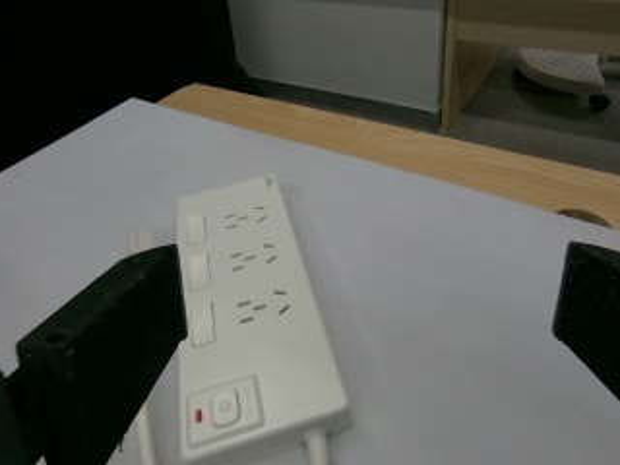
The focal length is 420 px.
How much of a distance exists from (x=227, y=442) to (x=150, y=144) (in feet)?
1.207

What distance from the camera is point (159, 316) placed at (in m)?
0.084

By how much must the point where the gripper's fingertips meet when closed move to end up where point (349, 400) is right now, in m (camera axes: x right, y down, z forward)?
(0.005, 0.079, 0.101)

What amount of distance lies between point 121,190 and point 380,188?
25.4 cm

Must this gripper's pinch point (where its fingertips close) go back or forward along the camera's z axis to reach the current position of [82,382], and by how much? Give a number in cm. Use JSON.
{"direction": "back", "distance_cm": 4.9}

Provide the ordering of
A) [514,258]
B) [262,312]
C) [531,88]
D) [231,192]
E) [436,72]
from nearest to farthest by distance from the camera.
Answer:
[262,312], [514,258], [231,192], [436,72], [531,88]

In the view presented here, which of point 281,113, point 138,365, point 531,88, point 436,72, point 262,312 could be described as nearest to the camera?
point 138,365

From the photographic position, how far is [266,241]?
30.2 cm

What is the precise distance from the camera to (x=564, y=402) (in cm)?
21.4

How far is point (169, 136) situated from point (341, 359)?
1.137 feet

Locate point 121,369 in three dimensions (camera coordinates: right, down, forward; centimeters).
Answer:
(-3.1, 2.3, 7.1)

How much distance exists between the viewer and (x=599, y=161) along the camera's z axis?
4.107 feet

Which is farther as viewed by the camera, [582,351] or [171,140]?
[171,140]

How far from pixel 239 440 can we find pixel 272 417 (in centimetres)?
1.8

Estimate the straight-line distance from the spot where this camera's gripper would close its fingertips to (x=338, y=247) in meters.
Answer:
0.210

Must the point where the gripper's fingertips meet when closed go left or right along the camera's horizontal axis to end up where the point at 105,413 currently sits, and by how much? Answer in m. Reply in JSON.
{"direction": "left", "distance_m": 0.047}

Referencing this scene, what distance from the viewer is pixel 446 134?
1.472 metres

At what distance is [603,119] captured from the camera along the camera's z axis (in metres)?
1.403

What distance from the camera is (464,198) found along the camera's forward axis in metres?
0.339

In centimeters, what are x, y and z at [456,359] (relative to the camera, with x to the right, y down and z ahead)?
(8.6, 7.4, 24.1)

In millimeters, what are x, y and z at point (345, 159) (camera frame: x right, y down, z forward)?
(35, -69, 402)

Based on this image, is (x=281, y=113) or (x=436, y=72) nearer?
(x=281, y=113)

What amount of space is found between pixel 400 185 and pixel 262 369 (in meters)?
0.205

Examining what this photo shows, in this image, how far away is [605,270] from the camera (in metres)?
0.079

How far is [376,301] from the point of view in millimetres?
280

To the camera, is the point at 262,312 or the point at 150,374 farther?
the point at 262,312

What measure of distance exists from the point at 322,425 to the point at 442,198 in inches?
8.21
